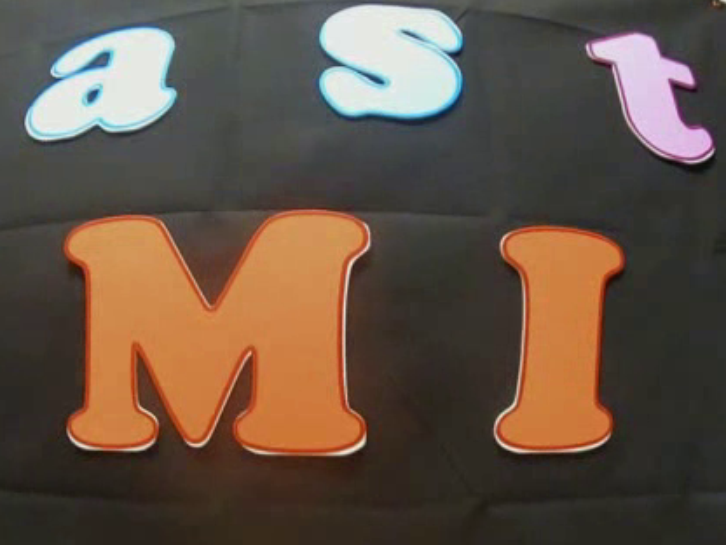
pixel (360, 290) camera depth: 638 millimetres
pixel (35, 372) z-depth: 589 millimetres
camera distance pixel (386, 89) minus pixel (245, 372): 107 millimetres
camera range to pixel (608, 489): 606 millimetres
